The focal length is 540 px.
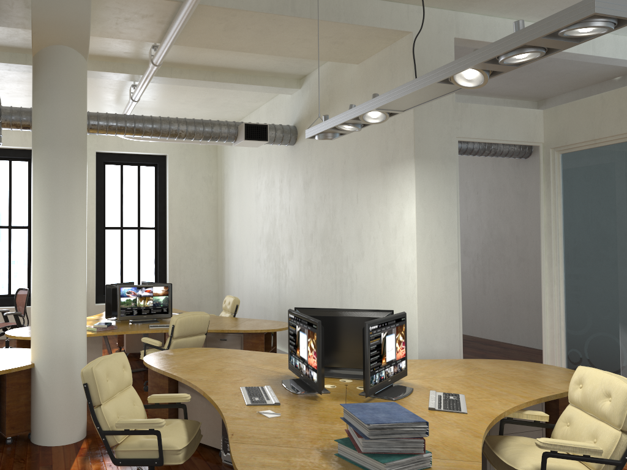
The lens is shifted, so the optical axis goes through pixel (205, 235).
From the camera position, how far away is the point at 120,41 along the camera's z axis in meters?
6.87

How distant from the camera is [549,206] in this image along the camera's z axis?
6.26 m

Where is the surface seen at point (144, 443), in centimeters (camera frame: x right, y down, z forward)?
(-40, 138, 358)

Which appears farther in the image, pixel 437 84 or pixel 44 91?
pixel 44 91

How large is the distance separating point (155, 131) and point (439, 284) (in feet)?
14.3

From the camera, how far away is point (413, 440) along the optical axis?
101 inches

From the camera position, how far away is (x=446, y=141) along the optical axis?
5947 millimetres

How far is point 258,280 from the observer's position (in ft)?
33.1

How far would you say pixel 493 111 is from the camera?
6142 millimetres

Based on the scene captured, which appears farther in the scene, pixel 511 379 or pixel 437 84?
pixel 511 379

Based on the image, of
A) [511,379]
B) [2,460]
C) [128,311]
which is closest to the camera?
[511,379]

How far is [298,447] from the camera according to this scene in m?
2.86

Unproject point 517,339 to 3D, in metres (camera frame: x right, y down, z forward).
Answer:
(5.84, 1.95, 10.16)

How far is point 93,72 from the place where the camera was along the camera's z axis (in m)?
7.61

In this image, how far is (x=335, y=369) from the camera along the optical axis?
4.49m

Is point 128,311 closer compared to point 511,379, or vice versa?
point 511,379

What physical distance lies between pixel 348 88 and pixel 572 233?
3113mm

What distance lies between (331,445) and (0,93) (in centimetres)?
825

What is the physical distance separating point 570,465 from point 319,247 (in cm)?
483

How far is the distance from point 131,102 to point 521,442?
651cm

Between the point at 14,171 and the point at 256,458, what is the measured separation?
16.7m

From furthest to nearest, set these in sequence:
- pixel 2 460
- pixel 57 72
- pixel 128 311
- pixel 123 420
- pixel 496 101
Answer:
pixel 496 101
pixel 128 311
pixel 57 72
pixel 2 460
pixel 123 420

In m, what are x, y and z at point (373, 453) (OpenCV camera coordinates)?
(0.80, 1.04, 2.57)
